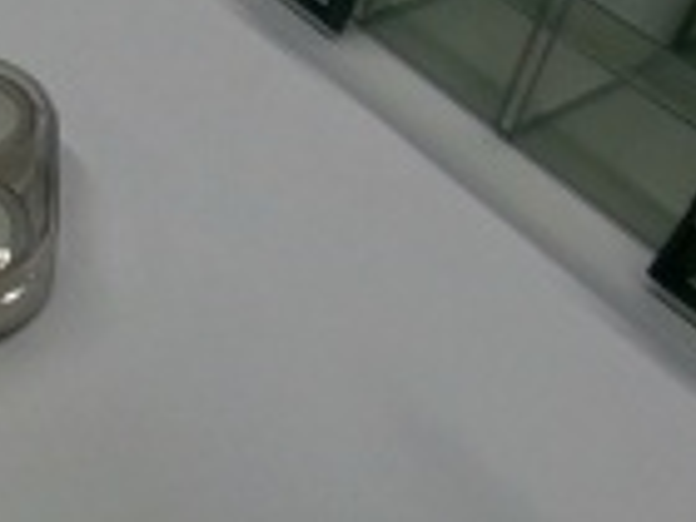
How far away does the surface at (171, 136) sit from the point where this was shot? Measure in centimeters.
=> 23 cm
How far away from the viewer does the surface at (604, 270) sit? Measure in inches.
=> 9 in
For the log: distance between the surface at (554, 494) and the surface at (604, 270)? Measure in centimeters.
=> 6 cm
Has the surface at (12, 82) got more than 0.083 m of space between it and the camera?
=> yes
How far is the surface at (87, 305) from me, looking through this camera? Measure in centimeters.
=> 19 cm
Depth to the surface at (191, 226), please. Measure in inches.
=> 8 in
